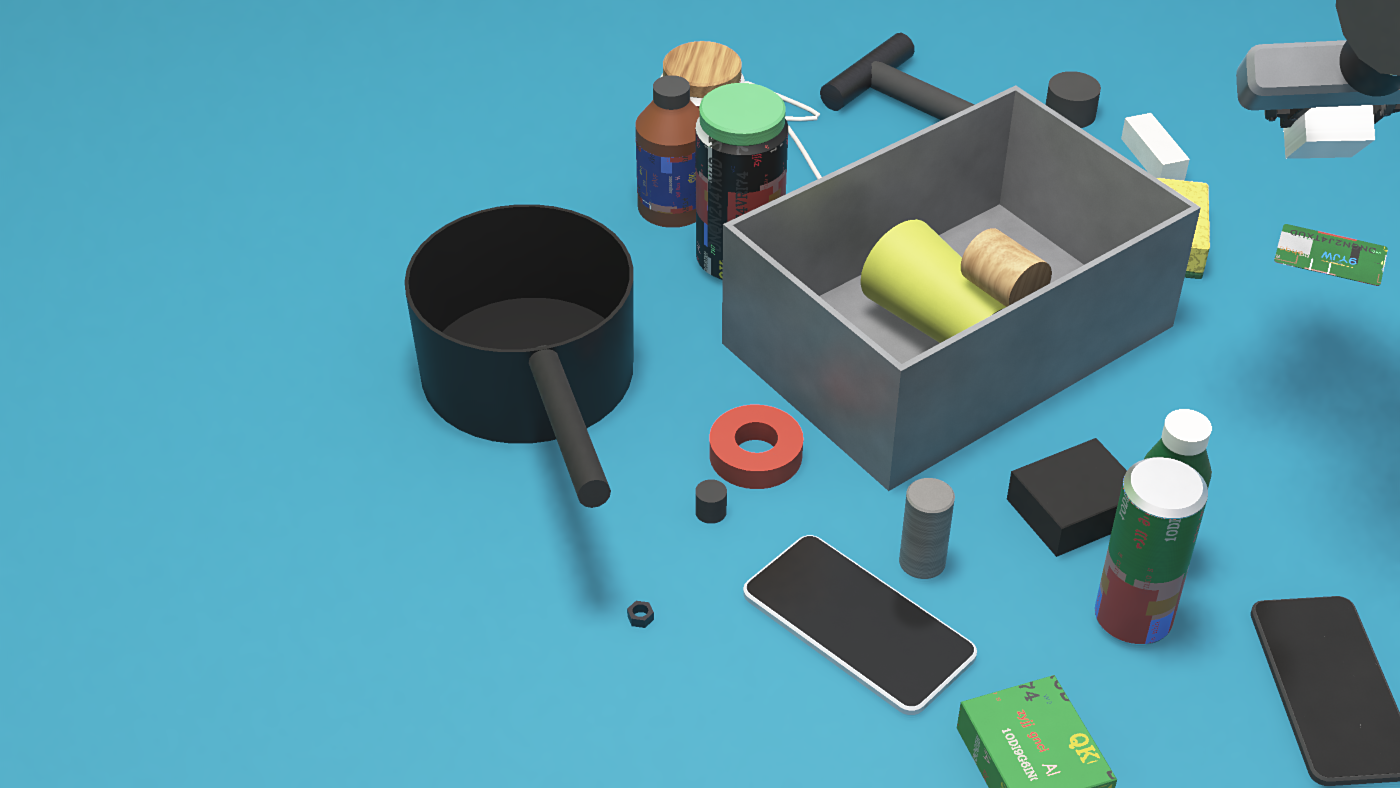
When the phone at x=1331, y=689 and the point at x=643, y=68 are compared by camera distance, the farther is the point at x=643, y=68.
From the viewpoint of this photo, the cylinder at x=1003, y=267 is 4.6 ft away.
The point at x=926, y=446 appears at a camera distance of 4.5 ft.
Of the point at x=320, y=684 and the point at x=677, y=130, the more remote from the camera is the point at x=677, y=130.
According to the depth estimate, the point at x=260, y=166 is 5.4 ft from the camera.
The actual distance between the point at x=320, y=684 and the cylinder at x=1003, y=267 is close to 1.9 ft.
